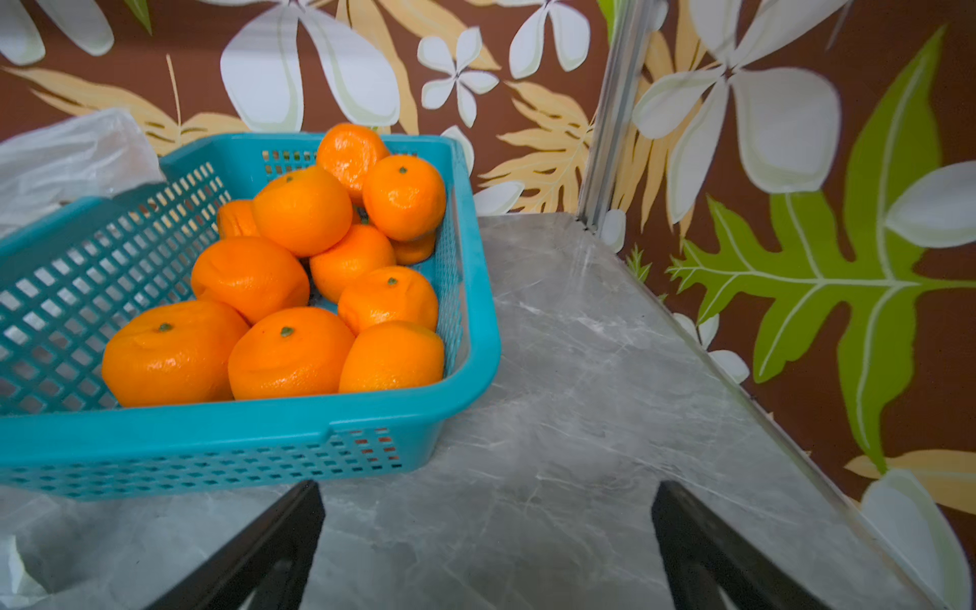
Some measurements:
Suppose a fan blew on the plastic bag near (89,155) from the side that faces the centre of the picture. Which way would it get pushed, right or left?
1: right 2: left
2
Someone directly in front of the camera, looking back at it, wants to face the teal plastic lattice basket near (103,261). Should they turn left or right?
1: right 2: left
1
